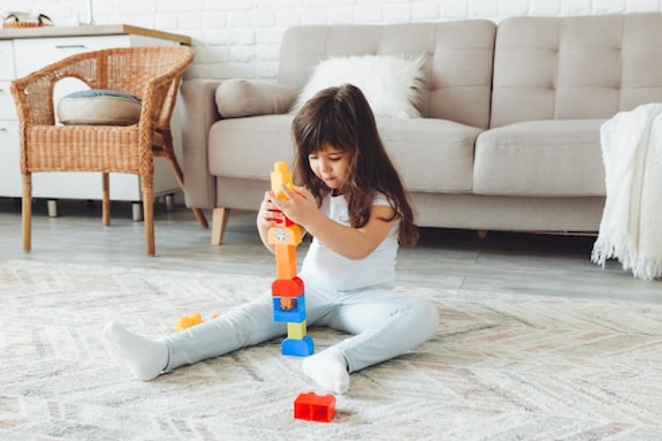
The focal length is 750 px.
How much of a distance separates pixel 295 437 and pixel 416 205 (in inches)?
54.9

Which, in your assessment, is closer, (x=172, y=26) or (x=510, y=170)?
(x=510, y=170)

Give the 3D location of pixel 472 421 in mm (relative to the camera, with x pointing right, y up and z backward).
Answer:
(215, -305, -1133)

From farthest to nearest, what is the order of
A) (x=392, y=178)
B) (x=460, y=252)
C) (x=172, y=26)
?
1. (x=172, y=26)
2. (x=460, y=252)
3. (x=392, y=178)

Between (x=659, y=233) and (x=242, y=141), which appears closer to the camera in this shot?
(x=659, y=233)

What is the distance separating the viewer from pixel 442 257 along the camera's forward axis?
94.9 inches

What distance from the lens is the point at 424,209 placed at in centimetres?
238

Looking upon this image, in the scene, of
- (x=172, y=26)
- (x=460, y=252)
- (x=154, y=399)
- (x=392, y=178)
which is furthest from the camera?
(x=172, y=26)

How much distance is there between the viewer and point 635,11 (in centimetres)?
290

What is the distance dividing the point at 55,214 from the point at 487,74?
6.37 feet

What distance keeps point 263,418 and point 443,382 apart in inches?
13.2

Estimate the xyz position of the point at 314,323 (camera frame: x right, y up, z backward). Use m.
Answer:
(-0.04, -0.22, -1.62)

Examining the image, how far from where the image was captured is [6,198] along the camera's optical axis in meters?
3.77

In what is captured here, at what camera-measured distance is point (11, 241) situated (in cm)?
275

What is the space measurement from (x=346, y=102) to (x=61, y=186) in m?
2.17

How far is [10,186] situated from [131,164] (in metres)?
1.15

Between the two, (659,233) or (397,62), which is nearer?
(659,233)

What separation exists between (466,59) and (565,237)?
0.76 meters

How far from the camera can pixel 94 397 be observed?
1249 mm

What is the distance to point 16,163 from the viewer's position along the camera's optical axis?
3271 mm

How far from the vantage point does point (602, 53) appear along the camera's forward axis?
2.70m

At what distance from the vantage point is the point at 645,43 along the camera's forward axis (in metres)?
2.66

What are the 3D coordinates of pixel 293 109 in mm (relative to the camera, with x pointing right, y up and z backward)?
(-138, 413, -2802)
